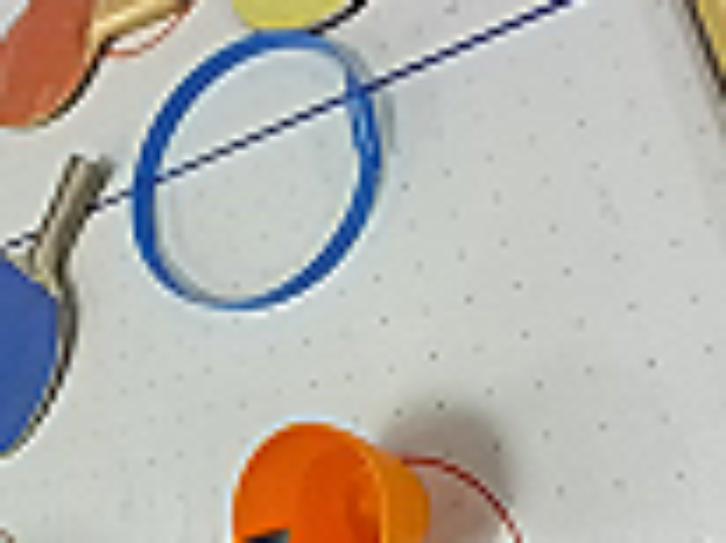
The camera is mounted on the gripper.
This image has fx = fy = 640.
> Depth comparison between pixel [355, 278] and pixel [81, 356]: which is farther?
pixel [81, 356]
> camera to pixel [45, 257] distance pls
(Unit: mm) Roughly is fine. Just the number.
507
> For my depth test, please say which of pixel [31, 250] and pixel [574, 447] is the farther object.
pixel [31, 250]
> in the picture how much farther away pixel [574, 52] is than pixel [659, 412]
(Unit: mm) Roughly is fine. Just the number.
67
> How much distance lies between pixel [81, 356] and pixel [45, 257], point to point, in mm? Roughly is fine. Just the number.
86
